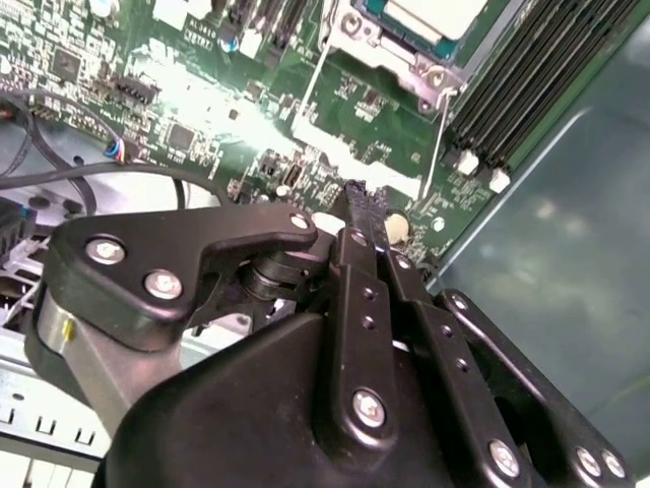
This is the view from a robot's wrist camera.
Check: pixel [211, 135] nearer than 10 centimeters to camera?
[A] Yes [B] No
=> [B] No
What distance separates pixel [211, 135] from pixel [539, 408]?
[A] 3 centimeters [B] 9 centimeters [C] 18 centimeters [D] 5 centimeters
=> [C] 18 centimeters
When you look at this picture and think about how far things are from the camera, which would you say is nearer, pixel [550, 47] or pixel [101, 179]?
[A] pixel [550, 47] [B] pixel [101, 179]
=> [A] pixel [550, 47]
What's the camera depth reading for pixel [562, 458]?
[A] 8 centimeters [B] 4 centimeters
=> [A] 8 centimeters
